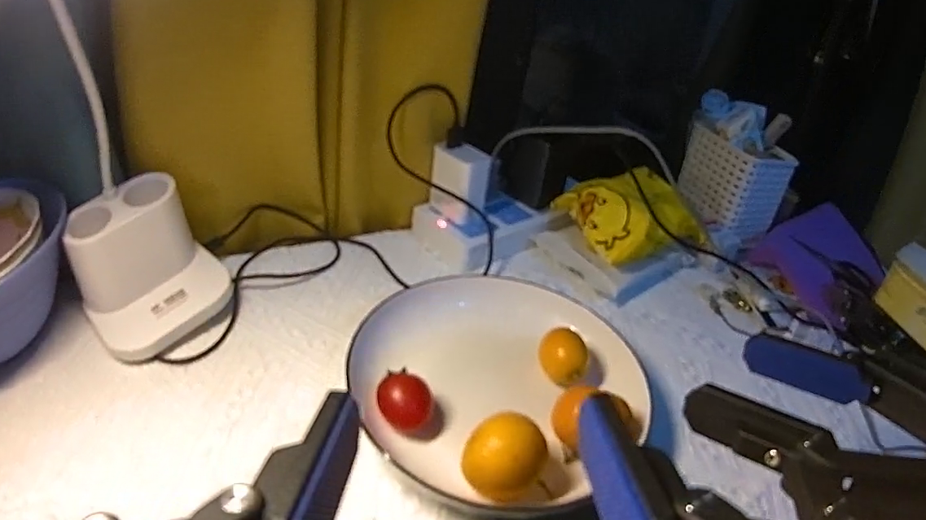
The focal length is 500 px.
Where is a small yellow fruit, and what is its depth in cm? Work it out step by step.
Position in the image: (560, 351)
Edges: (542, 368), (584, 343)
Span in pixels = √((584 - 542)² + (368 - 343)²) = 49 px
Actual span ≈ 3.0 cm
Distance from the camera = focal length · actual span / span in pixels = 500 · 3.0 / 49 = 30.6 cm
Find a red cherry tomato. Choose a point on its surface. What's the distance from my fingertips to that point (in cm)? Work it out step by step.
Where the fingertips would meet: pixel (464, 411), depth ≈ 13.1 cm
Red cherry tomato: pixel (402, 395), depth ≈ 25.5 cm
Forward = object depth - fingertip depth = 25.5 - 13.1 = 12.4 cm
Right of the fingertips ≈ -3.2 cm
Down from the fingertips ≈ 2.5 cm
Total distance = √(forward² + right² + down²) = √(12.4² + (-3.2)² + 2.5²) = 13.0 cm
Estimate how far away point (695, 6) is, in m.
0.57
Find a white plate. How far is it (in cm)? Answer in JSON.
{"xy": [466, 333], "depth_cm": 33.2}
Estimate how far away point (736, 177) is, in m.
0.44
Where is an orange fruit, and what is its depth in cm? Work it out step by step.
Position in the image: (506, 451)
Edges: (479, 492), (529, 419)
Span in pixels = √((529 - 479)² + (492 - 419)²) = 88 px
Actual span ≈ 4.2 cm
Distance from the camera = focal length · actual span / span in pixels = 500 · 4.2 / 88 = 23.9 cm
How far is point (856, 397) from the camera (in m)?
0.15
